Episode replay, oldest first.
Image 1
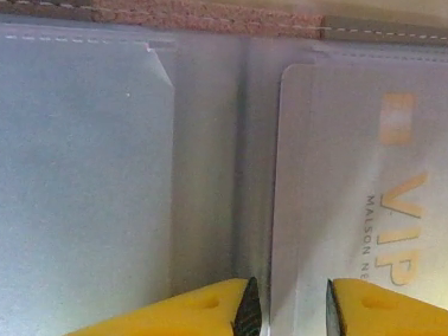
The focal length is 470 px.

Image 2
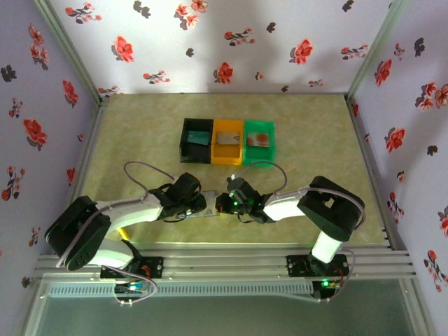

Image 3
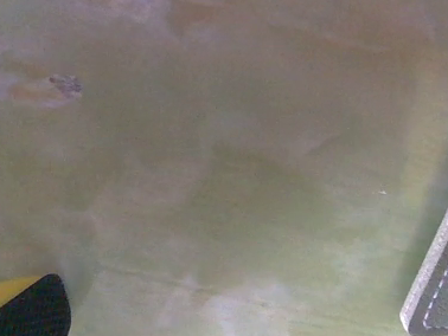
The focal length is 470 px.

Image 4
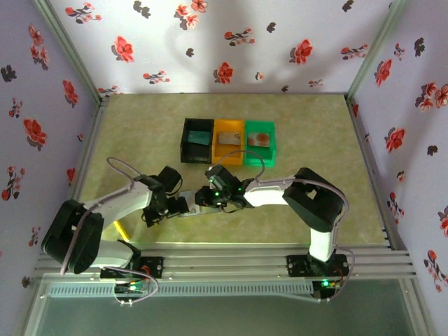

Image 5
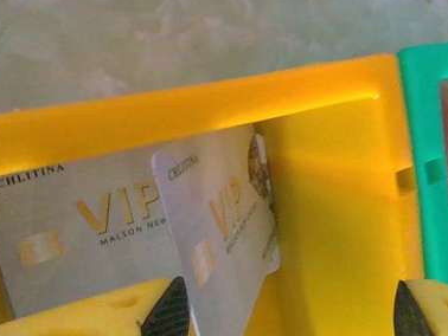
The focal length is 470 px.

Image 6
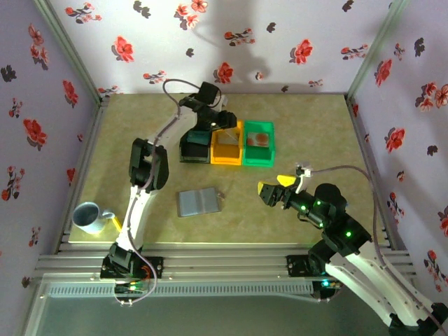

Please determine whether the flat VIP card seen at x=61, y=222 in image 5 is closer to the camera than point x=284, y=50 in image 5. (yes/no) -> yes
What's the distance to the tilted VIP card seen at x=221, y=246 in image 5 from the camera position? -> 13.5 cm or so.
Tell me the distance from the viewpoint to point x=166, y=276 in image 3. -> 9.9 cm from the camera.
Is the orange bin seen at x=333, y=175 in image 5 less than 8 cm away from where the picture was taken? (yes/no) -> no
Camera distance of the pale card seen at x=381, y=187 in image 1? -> About 9.8 cm.
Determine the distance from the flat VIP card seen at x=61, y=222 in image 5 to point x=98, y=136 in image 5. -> It comes to 7.0 cm.
